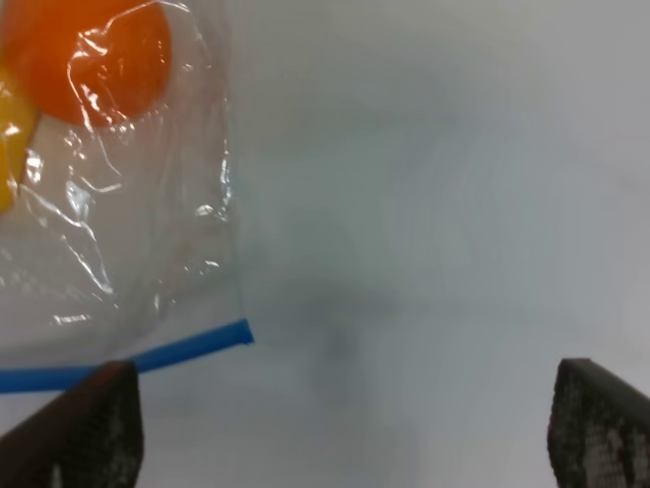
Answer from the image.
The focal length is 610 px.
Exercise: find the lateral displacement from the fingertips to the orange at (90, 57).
0.11 meters left or so.
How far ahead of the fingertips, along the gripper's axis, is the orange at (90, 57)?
0.21 meters.
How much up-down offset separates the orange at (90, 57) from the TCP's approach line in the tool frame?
Go 0.05 meters up.
